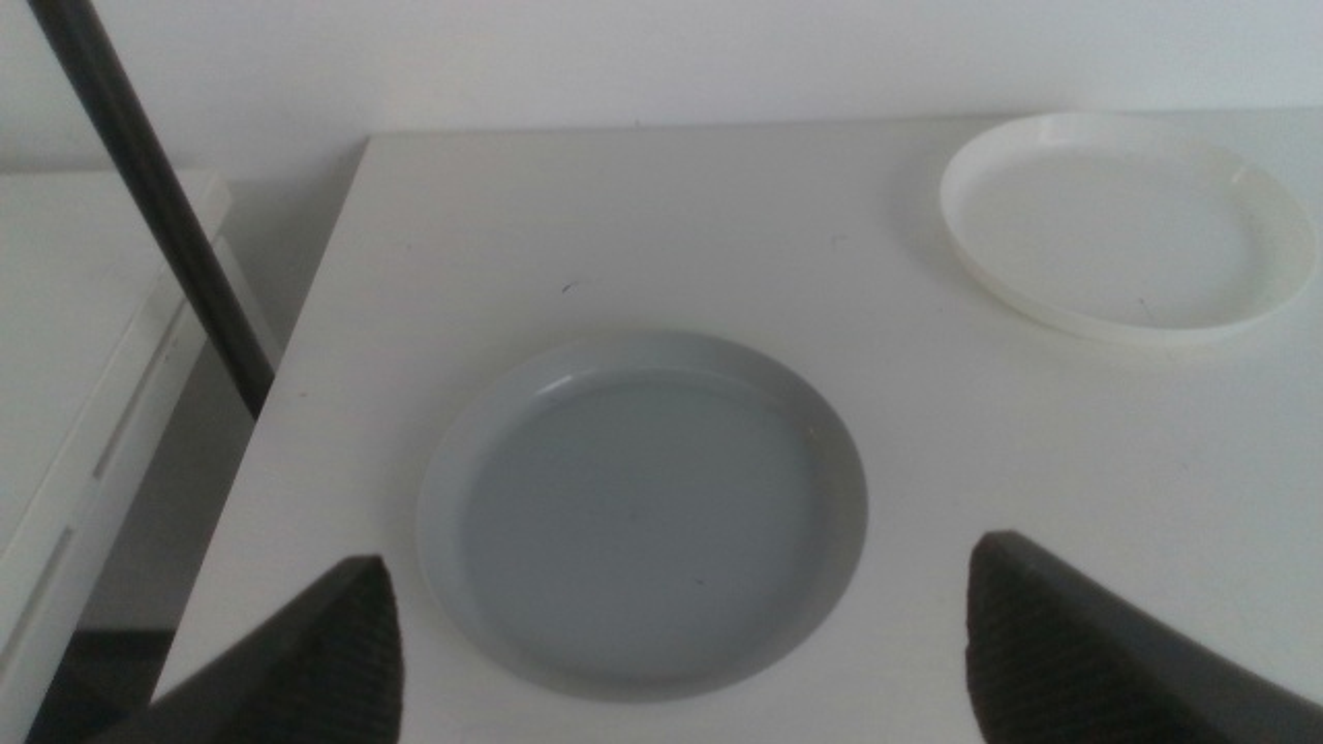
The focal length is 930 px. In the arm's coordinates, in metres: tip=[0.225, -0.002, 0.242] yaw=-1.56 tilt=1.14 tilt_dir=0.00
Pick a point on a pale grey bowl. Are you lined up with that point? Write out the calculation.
Pale grey bowl: at (643, 513)
Going straight down, the gripper lands: below the image
Offset right in the image ≈ -0.009 m
Offset up in the image ≈ 0.183 m
Image right, in the arm's axes = (cos(yaw), sin(yaw)) = (cos(-1.56), sin(-1.56)) = (0.011, -1.000)
Image up, in the arm's axes = (-sin(yaw), cos(yaw)) = (1.000, 0.011)
Move = offset right · image right + offset up · image up = -0.009 · (0.011, -1.000) + 0.183 · (1.000, 0.011) = (0.183, 0.011) m
New position = tip + move = (0.225, -0.002) + (0.183, 0.011) = (0.408, 0.009) m
Distance to move = √(0.183² + 0.011²) = 0.183 m
Lined up (within 0.02 m)? 0.183 ≥ 0.02, so no
